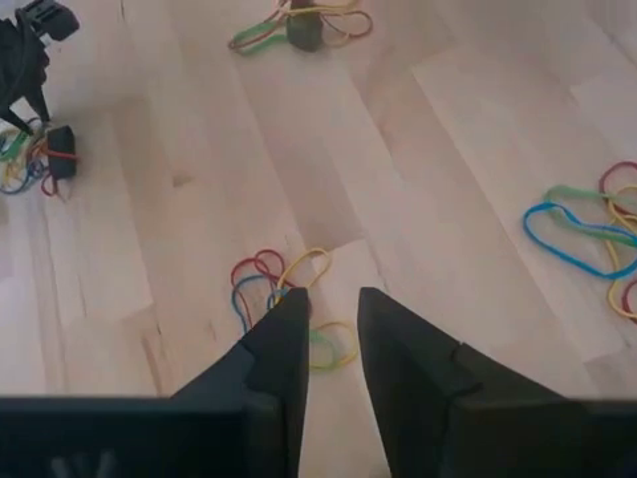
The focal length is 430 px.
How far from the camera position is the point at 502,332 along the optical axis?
1.010 ft

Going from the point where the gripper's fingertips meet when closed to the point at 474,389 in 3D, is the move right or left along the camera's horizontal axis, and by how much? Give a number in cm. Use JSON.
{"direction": "right", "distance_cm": 2.0}

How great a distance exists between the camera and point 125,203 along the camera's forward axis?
1.297ft

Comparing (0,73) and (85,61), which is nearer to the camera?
(0,73)

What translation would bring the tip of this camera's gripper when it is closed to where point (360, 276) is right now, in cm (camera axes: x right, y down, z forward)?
(3.1, 1.1, 22.7)

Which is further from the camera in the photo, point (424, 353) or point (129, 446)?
point (424, 353)

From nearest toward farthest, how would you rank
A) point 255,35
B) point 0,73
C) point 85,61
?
point 0,73, point 255,35, point 85,61

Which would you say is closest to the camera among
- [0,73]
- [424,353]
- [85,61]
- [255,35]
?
[424,353]

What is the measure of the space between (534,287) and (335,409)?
164 millimetres

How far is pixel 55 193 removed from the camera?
41.5cm

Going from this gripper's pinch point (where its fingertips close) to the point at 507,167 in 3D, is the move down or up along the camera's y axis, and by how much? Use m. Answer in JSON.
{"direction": "up", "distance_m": 0.072}

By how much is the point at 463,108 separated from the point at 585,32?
112mm

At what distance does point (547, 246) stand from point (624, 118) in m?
0.115

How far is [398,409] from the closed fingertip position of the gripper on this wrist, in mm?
36

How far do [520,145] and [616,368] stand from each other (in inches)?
6.59

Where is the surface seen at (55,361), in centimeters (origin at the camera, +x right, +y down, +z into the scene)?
(-23.4, 10.9, 36.2)

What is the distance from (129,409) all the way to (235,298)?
0.323 m

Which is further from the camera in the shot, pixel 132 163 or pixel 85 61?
pixel 85 61

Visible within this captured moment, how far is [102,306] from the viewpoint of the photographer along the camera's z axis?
0.369 meters

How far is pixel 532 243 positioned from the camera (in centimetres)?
32.1

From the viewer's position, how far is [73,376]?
0.355 meters

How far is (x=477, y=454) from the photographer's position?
5.5cm

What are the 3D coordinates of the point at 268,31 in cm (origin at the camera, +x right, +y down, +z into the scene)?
(-5.0, -20.6, 42.1)

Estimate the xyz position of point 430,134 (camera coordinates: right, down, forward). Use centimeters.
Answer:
(9.1, -8.5, 35.9)

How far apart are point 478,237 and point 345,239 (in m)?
0.098

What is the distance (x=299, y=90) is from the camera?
15.53 inches

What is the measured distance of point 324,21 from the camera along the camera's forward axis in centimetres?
41.1
